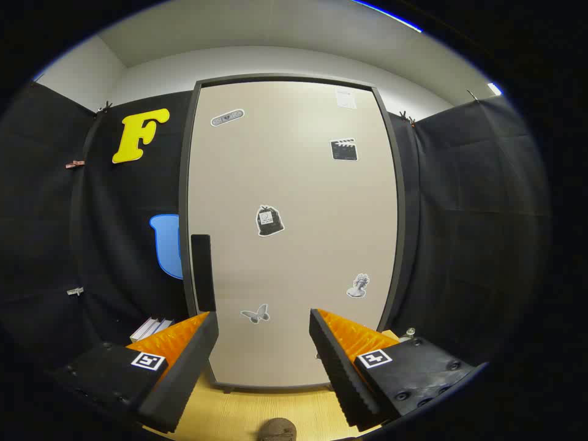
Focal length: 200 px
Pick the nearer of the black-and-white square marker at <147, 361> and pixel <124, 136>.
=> That would be the black-and-white square marker at <147, 361>.
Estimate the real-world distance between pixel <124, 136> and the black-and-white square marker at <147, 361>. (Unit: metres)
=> It comes to 1.074m.
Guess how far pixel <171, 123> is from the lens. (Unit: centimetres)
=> Roughly 69.7cm from the viewpoint.
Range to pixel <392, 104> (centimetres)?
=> Roughly 102.1cm.
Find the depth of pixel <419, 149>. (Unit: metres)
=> It's about 1.012m away.
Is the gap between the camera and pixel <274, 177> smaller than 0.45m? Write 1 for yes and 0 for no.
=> 1
